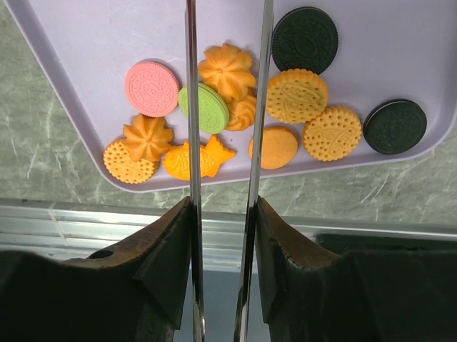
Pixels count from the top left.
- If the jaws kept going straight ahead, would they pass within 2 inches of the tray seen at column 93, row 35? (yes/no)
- no
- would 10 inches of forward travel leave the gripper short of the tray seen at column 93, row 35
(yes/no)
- no
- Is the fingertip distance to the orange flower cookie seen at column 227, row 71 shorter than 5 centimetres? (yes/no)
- no
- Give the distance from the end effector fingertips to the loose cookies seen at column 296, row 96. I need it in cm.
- approximately 10 centimetres
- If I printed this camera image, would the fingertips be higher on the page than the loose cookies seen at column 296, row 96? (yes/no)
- no
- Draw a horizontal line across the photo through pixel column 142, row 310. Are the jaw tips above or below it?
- above
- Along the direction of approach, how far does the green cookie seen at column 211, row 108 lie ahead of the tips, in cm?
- approximately 9 centimetres
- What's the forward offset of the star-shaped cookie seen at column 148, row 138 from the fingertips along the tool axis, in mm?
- approximately 88 millimetres
